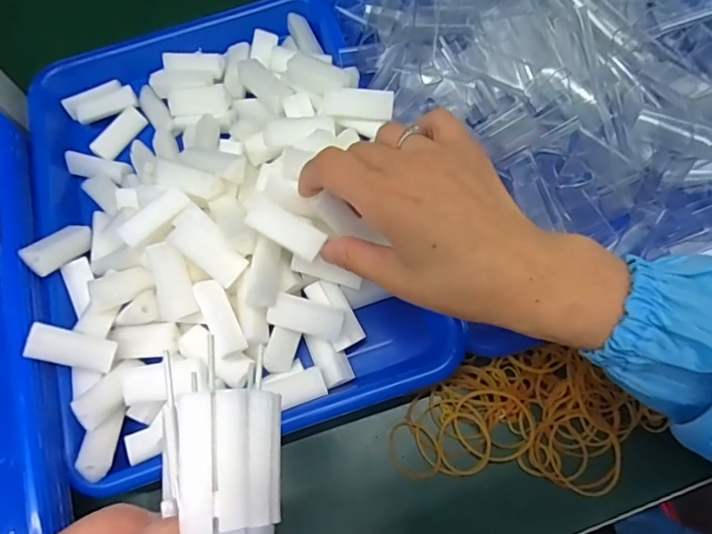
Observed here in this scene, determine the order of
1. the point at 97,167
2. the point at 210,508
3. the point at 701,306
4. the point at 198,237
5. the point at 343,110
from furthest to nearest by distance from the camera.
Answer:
the point at 97,167 → the point at 343,110 → the point at 198,237 → the point at 701,306 → the point at 210,508

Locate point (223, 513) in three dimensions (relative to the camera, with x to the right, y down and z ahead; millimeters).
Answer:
(-43, 80, 158)

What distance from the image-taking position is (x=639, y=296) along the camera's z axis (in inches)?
8.07

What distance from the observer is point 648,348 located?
200 mm

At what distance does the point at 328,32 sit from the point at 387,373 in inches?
10.78

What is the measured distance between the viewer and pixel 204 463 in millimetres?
161

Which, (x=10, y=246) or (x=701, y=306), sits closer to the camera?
(x=701, y=306)

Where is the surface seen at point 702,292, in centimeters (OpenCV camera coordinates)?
(15.1, 1.1, 21.1)

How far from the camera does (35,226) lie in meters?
0.328

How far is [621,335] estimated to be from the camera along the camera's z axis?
0.203 metres

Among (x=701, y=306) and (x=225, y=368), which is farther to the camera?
(x=225, y=368)

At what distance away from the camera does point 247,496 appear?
0.163 m

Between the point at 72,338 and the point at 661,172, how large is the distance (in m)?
0.371

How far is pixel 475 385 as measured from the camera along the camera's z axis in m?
0.300

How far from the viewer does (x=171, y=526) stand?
15.2 cm

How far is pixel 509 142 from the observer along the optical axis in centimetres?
33.0

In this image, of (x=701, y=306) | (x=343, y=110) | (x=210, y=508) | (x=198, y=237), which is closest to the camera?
(x=210, y=508)

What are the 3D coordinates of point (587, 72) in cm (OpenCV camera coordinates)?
(14.4, -12.1, 30.1)

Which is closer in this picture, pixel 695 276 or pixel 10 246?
pixel 695 276

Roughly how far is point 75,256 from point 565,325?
0.994 feet

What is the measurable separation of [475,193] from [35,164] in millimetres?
316
